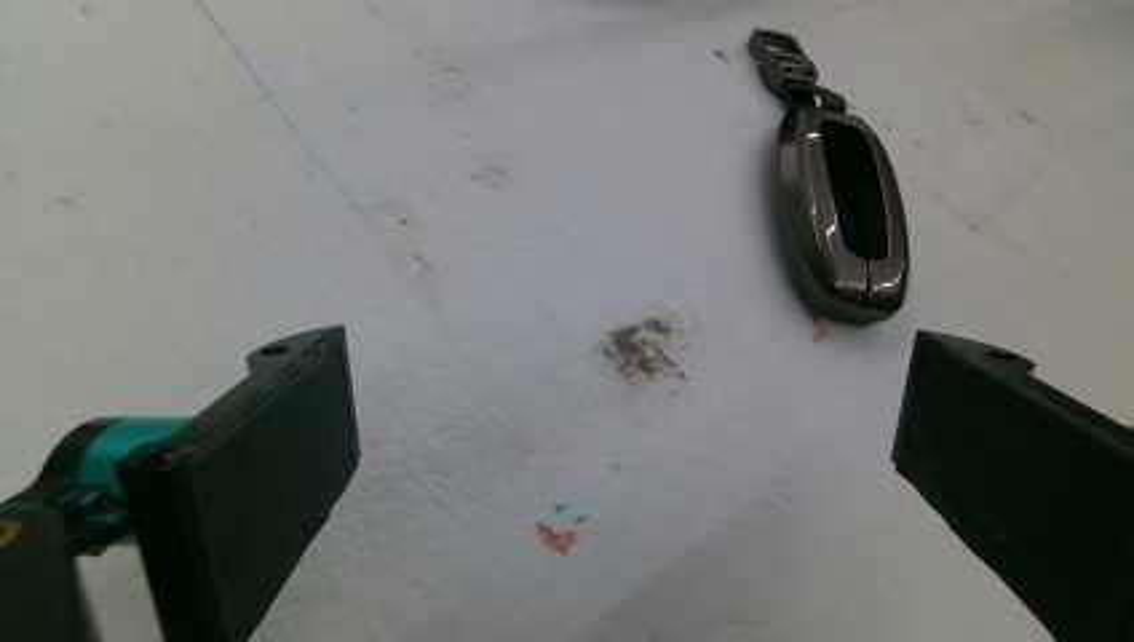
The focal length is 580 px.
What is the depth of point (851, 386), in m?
0.161
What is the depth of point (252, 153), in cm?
17.1
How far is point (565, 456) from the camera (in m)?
0.136
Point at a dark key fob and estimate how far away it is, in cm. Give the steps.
Position in the image: (835, 180)
Edges: (776, 183), (889, 163)
Size in pixels = sqrt((889 - 776)^2 + (183 - 163)^2) = 115 px
True size ≈ 3.9 cm
Distance from the camera = focal length * true size / size in pixels = 580 * 3.9 / 115 = 19.7 cm
